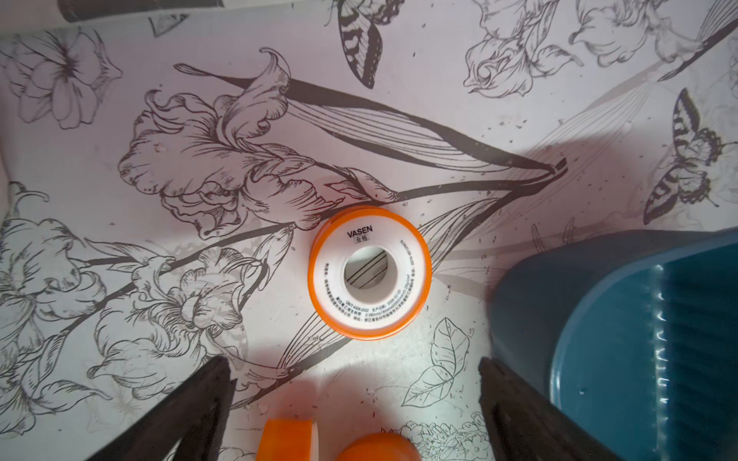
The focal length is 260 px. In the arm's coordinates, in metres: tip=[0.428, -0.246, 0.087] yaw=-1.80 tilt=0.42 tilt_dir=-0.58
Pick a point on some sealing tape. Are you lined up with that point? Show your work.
Sealing tape: pixel (367, 314)
Going straight down, the gripper lands at: (344, 315)
Gap right in the image ≈ 0.014 m
Gap up in the image ≈ -0.001 m
Image right, in the arm's axes = (cos(yaw), sin(yaw)) = (cos(-1.80), sin(-1.80)) = (-0.227, -0.974)
Image up, in the arm's axes = (-sin(yaw), cos(yaw)) = (0.974, -0.227)
Move = gap right × image right + gap up × image up = 0.014 × (-0.227, -0.974) + (-0.001) × (0.974, -0.227) = (-0.004, -0.013) m
New position = tip + move = (0.428, -0.246) + (-0.004, -0.013) = (0.424, -0.259) m
Length of the move = √((-0.004)² + (-0.013)²) = 0.014 m
Lined up (within 0.02 m)? 0.014 < 0.02, so yes
